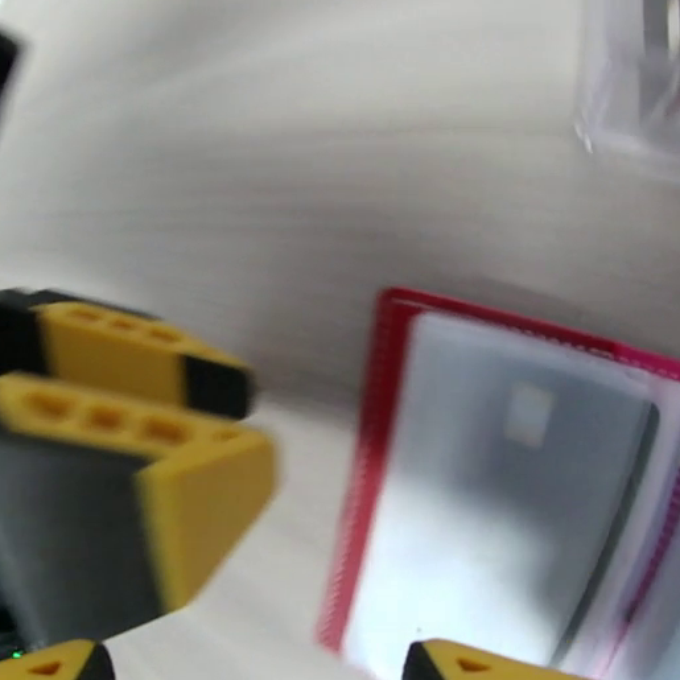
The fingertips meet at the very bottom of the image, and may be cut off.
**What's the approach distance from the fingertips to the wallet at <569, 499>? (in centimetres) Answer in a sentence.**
The gripper's remaining advance to be level with the wallet at <569, 499> is 2.5 centimetres.

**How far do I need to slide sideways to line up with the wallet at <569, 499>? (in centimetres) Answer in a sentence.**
For the fingers to line up with the wallet at <569, 499>, the hand should shift 6.3 centimetres right.

